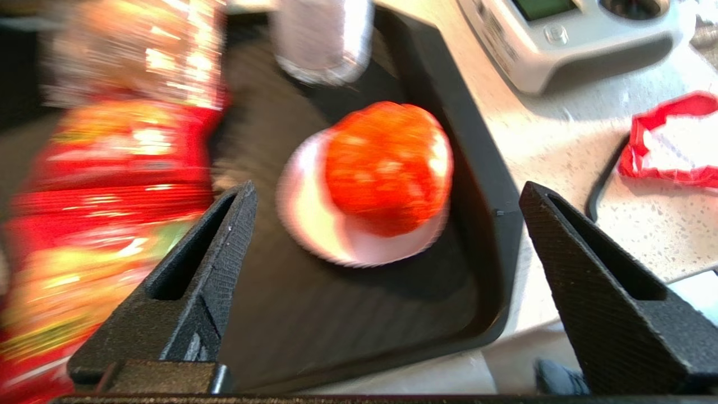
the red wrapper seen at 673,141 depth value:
27.6 cm
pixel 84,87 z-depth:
22.0 cm
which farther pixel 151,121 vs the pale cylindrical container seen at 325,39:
The pale cylindrical container seen at 325,39
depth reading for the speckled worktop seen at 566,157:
27.7 cm
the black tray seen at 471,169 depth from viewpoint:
22.7 cm
